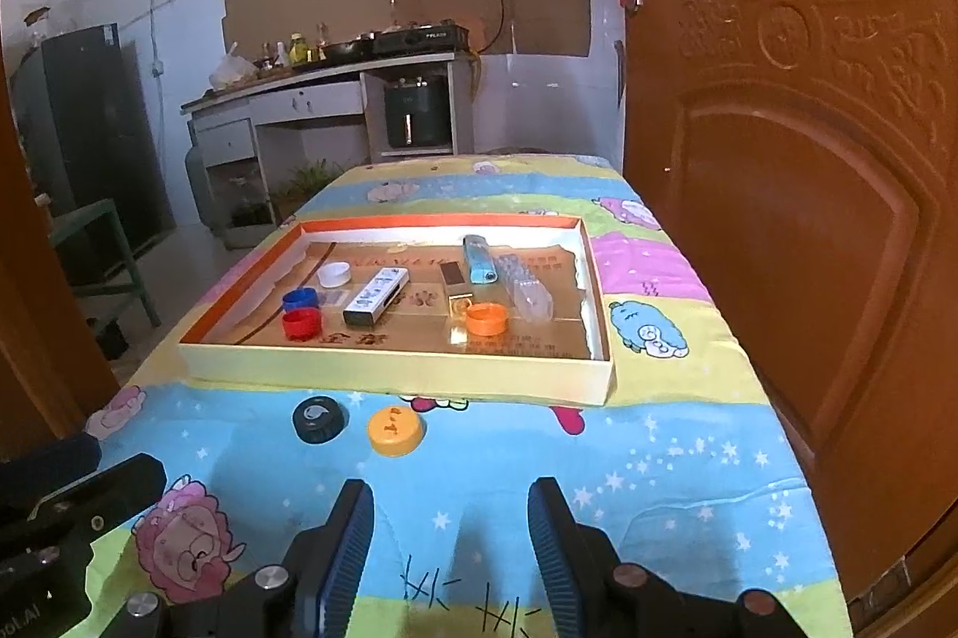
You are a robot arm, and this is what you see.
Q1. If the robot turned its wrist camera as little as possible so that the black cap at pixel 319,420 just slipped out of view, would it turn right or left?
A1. right

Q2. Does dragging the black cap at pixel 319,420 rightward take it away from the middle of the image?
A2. no

